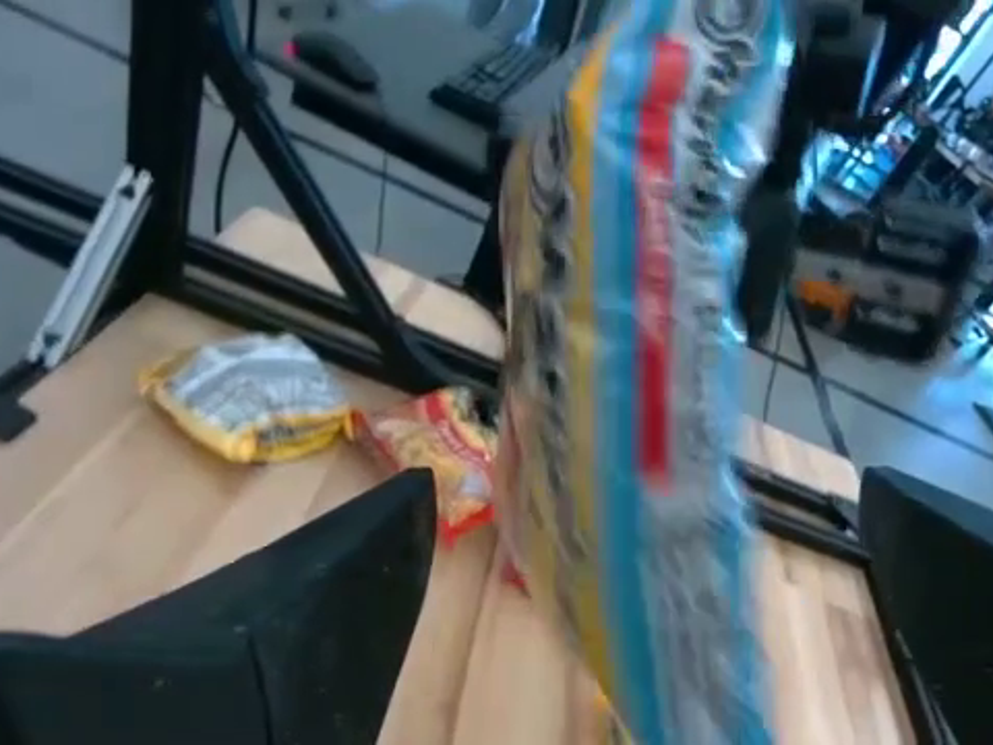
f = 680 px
**How far must the jaws travel forward to reach the level of the blue-striped packet at (x=640, y=354)?**
0.017 m.

**up or down in the cam view to aim at the blue-striped packet at (x=640, y=354)
A) up B) down**
A

